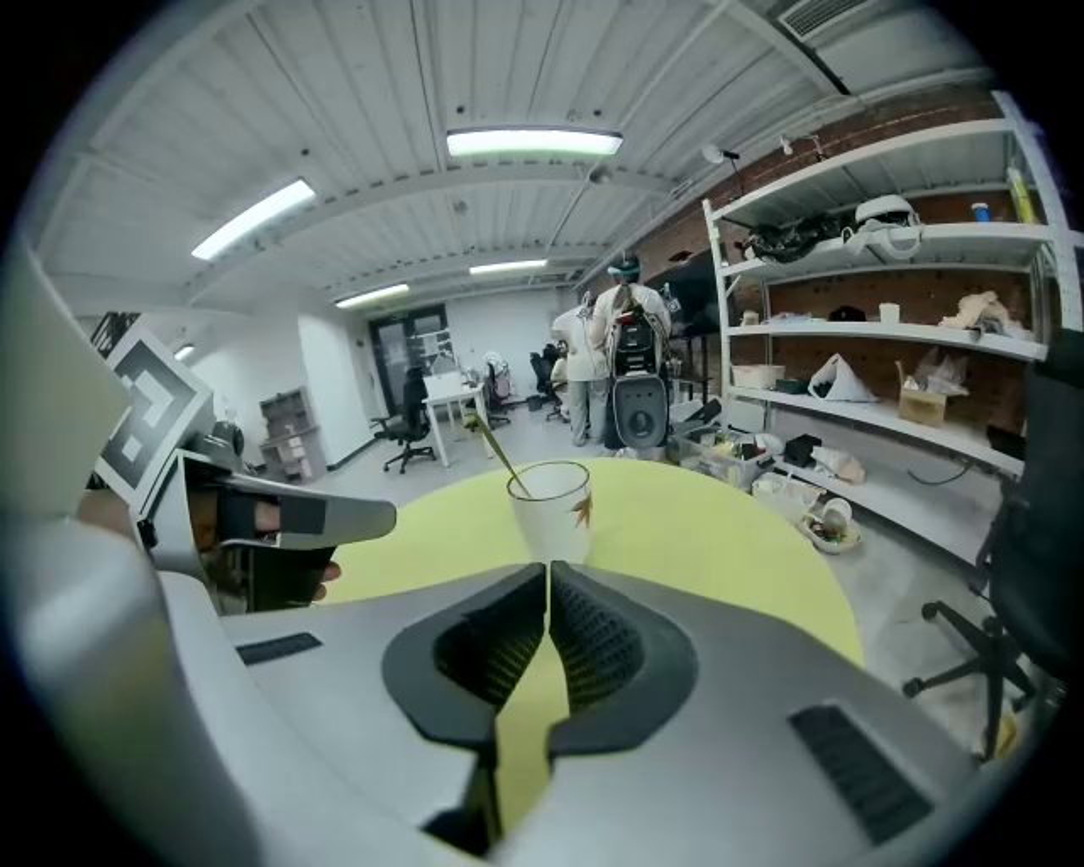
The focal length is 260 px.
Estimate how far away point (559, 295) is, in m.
5.82
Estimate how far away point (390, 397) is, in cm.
560.6
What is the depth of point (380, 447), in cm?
465.9
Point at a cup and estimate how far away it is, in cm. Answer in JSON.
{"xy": [554, 515], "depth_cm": 22.8}
